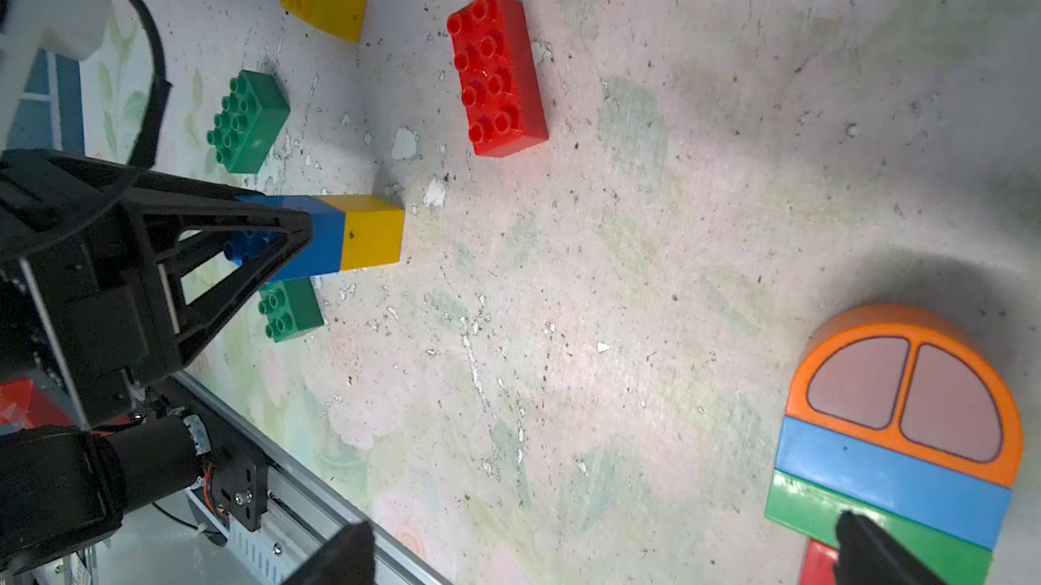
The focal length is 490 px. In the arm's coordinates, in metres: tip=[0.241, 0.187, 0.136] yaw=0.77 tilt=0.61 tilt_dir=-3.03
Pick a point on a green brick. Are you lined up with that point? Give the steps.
Green brick: at (248, 123)
Going straight down, the gripper lands at: (741, 362)
Error right in the image ≈ -0.331 m
Error up in the image ≈ 0.112 m
Image right, in the arm's axes = (cos(yaw), sin(yaw)) = (cos(0.77), sin(0.77)) = (0.718, 0.696)
Image up, in the arm's axes = (-sin(yaw), cos(yaw)) = (-0.696, 0.718)
Move = error right × image right + error up × image up = -0.331 × (0.718, 0.696) + 0.112 × (-0.696, 0.718) = (-0.316, -0.150) m
Target = tip + move = (0.241, 0.187) + (-0.316, -0.150) = (-0.075, 0.037) m
Distance to move = √((-0.316)² + (-0.150)²) = 0.350 m
Lined up (within 0.02 m)? 0.350 ≥ 0.02, so no
